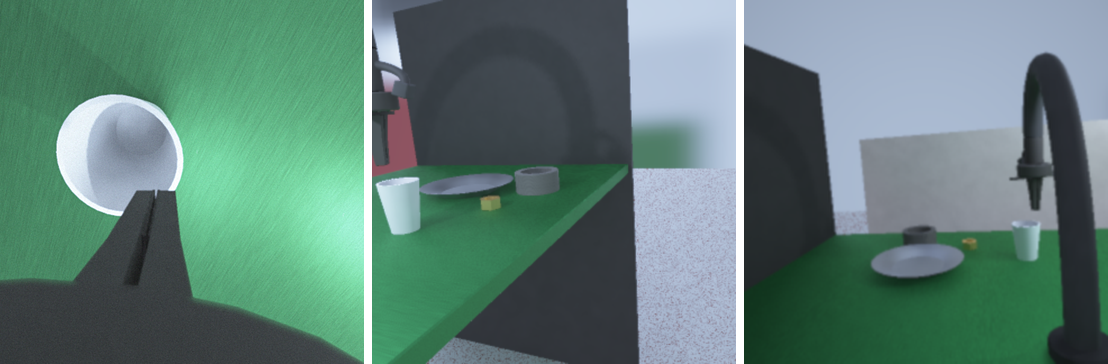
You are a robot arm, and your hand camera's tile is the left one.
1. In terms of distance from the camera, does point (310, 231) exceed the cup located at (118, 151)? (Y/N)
Y.
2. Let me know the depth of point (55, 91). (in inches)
8.4 inches.
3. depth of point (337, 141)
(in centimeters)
23.1 centimeters.
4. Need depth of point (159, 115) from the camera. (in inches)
5.3 inches.
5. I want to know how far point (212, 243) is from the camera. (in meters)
0.271 meters.
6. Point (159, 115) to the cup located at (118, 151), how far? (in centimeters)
9.1 centimeters.
